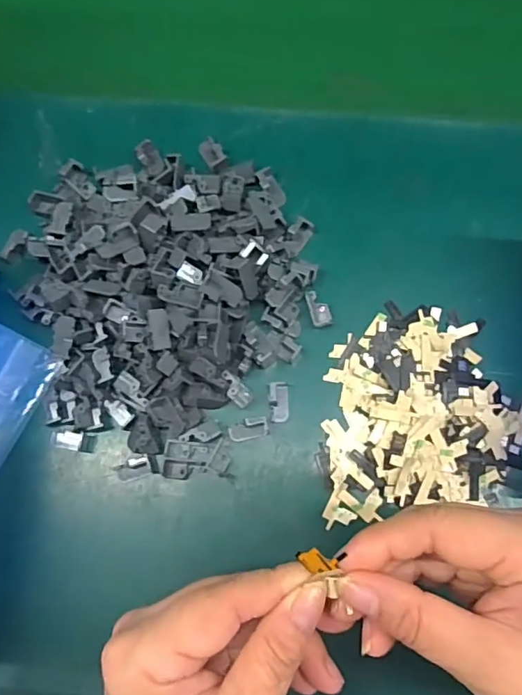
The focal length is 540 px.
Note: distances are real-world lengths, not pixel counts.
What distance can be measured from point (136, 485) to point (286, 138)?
0.727ft

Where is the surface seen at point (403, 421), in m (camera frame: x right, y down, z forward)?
(0.076, 0.039, 0.282)

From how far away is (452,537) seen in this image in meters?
0.170

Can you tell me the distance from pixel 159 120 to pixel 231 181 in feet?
0.227

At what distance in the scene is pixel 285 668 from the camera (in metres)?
0.171

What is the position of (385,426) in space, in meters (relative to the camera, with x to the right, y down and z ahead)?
(0.067, 0.043, 0.284)

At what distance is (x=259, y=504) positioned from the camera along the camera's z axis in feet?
0.934

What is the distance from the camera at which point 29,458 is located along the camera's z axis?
0.978 feet

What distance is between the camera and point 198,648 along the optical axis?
0.550 ft

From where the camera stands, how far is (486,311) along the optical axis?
30.4cm

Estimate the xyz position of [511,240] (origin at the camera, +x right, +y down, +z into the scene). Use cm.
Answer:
(14.4, -6.1, 31.4)

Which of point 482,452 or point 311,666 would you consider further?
point 482,452

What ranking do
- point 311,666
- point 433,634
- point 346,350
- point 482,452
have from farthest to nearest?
point 346,350 > point 482,452 > point 311,666 > point 433,634

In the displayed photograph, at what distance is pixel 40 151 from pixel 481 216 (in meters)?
0.267

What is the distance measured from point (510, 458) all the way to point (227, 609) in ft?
0.596

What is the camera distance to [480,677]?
0.159 m

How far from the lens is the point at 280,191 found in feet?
1.068

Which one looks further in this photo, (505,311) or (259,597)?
(505,311)

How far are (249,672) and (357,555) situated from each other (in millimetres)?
53

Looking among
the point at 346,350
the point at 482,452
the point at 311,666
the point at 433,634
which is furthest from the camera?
the point at 346,350

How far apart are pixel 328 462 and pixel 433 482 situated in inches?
2.20

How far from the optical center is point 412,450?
277mm

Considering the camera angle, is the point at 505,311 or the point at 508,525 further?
the point at 505,311
